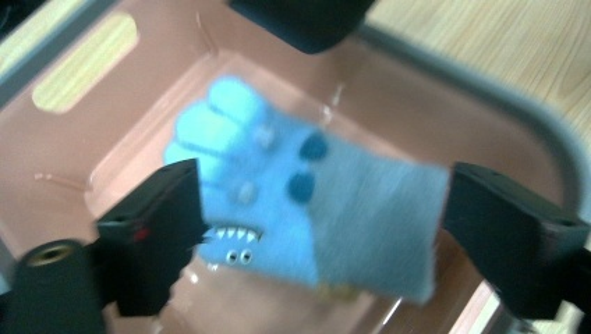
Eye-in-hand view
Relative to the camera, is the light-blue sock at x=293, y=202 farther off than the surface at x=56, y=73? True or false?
False
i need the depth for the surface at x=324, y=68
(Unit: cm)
19.4 cm
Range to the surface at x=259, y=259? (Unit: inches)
5.3 in
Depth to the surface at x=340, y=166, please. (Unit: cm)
14.0 cm
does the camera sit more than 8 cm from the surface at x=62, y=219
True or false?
True
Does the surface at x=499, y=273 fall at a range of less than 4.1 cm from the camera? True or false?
False
